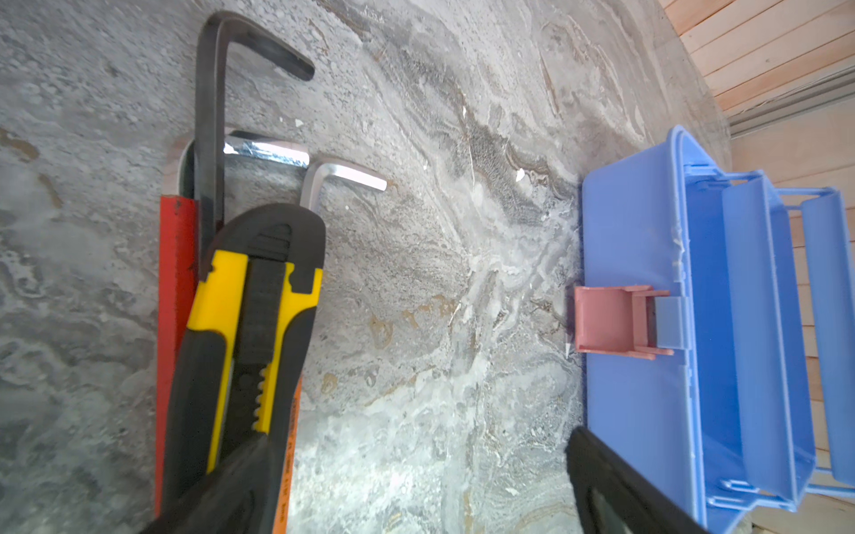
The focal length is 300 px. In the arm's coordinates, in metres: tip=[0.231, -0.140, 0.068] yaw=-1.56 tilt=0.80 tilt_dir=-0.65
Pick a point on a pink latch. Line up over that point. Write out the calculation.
Pink latch: at (606, 324)
Spot straight below the gripper: (348, 404)
Error right in the picture ~ 0.192 m
Error up in the picture ~ 0.034 m
Picture right, in the arm's axes = (cos(yaw), sin(yaw)) = (cos(-1.56), sin(-1.56)) = (0.011, -1.000)
Picture up, in the arm's axes = (-sin(yaw), cos(yaw)) = (1.000, 0.011)
Move = error right * picture right + error up * picture up = 0.192 * (0.011, -1.000) + 0.034 * (1.000, 0.011) = (0.036, -0.192) m
Goal = tip + move = (0.231, -0.140) + (0.036, -0.192) = (0.267, -0.332) m
Length of the move = sqrt(0.036**2 + (-0.192)**2) = 0.195 m
Lined up before moving (within 0.02 m)? 0.195 >= 0.02, so no
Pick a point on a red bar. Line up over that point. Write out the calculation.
Red bar: at (174, 301)
Spot straight below the gripper: (348, 404)
Error right in the picture ~ -0.068 m
Error up in the picture ~ 0.044 m
Picture right, in the arm's axes = (cos(yaw), sin(yaw)) = (cos(-1.56), sin(-1.56)) = (0.011, -1.000)
Picture up, in the arm's axes = (-sin(yaw), cos(yaw)) = (1.000, 0.011)
Move = error right * picture right + error up * picture up = -0.068 * (0.011, -1.000) + 0.044 * (1.000, 0.011) = (0.043, 0.068) m
Goal = tip + move = (0.231, -0.140) + (0.043, 0.068) = (0.274, -0.072) m
Length of the move = sqrt(0.043**2 + 0.068**2) = 0.080 m
Lined up before moving (within 0.02 m)? 0.080 >= 0.02, so no
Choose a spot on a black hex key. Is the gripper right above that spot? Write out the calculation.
Black hex key: at (208, 116)
Spot straight below the gripper: (348, 404)
Error right in the picture ~ -0.063 m
Error up in the picture ~ 0.105 m
Picture right, in the arm's axes = (cos(yaw), sin(yaw)) = (cos(-1.56), sin(-1.56)) = (0.011, -1.000)
Picture up, in the arm's axes = (-sin(yaw), cos(yaw)) = (1.000, 0.011)
Move = error right * picture right + error up * picture up = -0.063 * (0.011, -1.000) + 0.105 * (1.000, 0.011) = (0.104, 0.064) m
Goal = tip + move = (0.231, -0.140) + (0.104, 0.064) = (0.335, -0.076) m
Length of the move = sqrt(0.104**2 + 0.064**2) = 0.122 m
Lined up (within 0.02 m)? 0.122 >= 0.02, so no
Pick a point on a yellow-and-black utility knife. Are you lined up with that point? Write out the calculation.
Yellow-and-black utility knife: at (258, 324)
Spot straight below the gripper: (348, 404)
Error right in the picture ~ -0.044 m
Error up in the picture ~ 0.035 m
Picture right, in the arm's axes = (cos(yaw), sin(yaw)) = (cos(-1.56), sin(-1.56)) = (0.011, -1.000)
Picture up, in the arm's axes = (-sin(yaw), cos(yaw)) = (1.000, 0.011)
Move = error right * picture right + error up * picture up = -0.044 * (0.011, -1.000) + 0.035 * (1.000, 0.011) = (0.035, 0.044) m
Goal = tip + move = (0.231, -0.140) + (0.035, 0.044) = (0.266, -0.096) m
Length of the move = sqrt(0.035**2 + 0.044**2) = 0.056 m
Lined up (within 0.02 m)? 0.056 >= 0.02, so no
